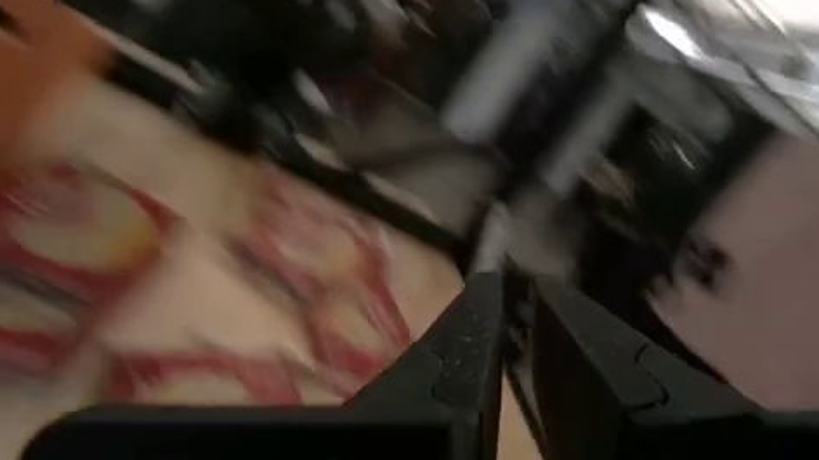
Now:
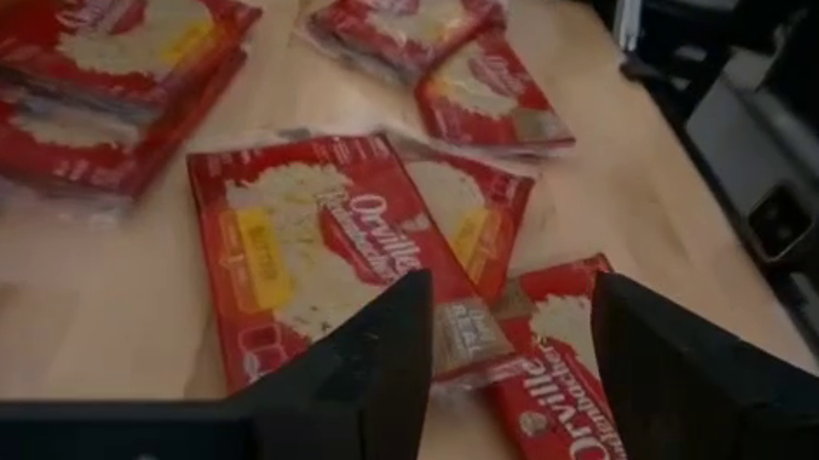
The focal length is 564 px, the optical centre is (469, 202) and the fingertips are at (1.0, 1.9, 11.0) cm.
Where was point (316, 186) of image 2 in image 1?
[215, 391]
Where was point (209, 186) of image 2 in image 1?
[125, 381]
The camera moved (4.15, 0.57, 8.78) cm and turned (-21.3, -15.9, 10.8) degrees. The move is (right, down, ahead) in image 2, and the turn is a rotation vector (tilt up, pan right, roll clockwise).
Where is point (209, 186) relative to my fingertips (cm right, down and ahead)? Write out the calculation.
Match in image 1: (125, 381)
Lens distortion: small
Corrected for the turn = (125, 381) rotated by (21.3, 15.9, -10.8) degrees = (340, 196)
Shift in x = 340 - 209 = 131 px
Pixels from centre = 340 - 469 = -129 px
Depth = (focal length * move right - pixels from centre * move ahead) / shift = (564 * 4.15 - (-129) * 8.78) / 131 = (2340.6 - (-1132.62)) / 131 = 3473.22 / 131 = 26.5 cm
Right of the camera = (x - centre x) * depth / focal length = (209 - 469) * 26.5 / 564 = -12.2 cm
Down from the camera = (y - centre y) * depth / focal length = (186 - 202) * 26.5 / 564 = -0.8 cm
From the fingertips = (right, down, depth) - fingertips = (-12.2, -0.8, 26.5) - (1.0, 1.9, 11.0) = (-13.2, -2.7, 15.5) cm
Would closing now pinch that exact spot? no
